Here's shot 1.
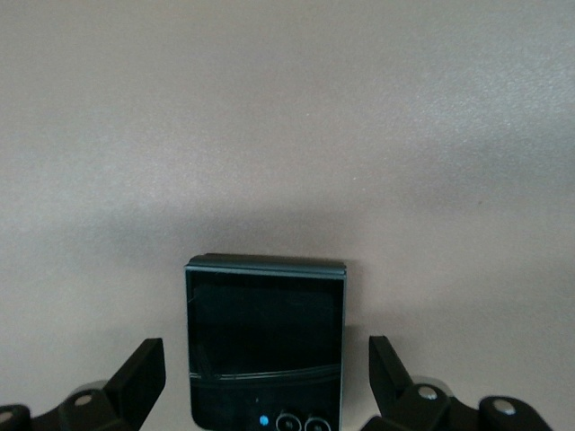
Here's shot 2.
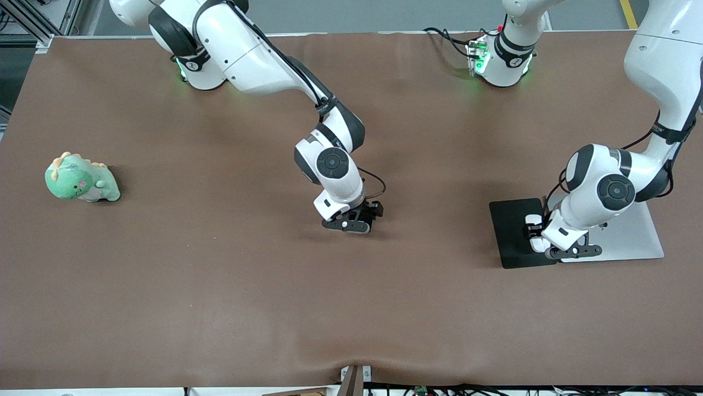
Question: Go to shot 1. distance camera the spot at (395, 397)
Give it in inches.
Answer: 4.4 inches

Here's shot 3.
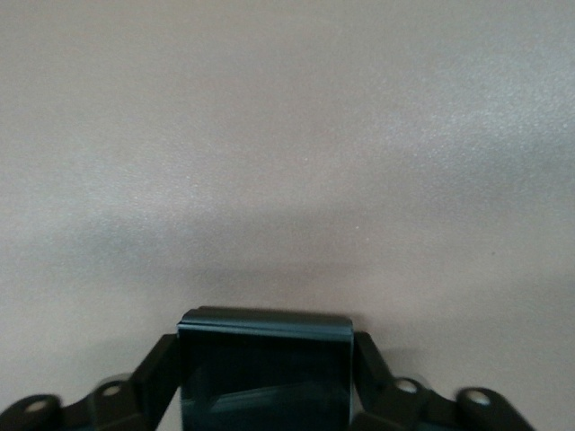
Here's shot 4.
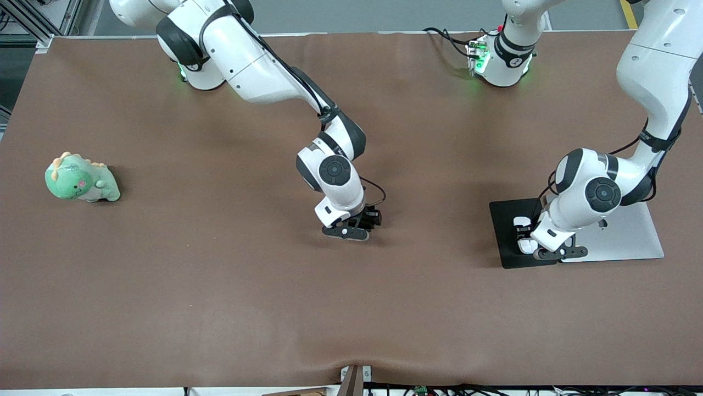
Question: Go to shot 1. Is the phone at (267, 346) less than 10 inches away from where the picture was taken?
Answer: yes

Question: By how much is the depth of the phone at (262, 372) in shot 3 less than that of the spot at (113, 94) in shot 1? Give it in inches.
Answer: 1.1 inches

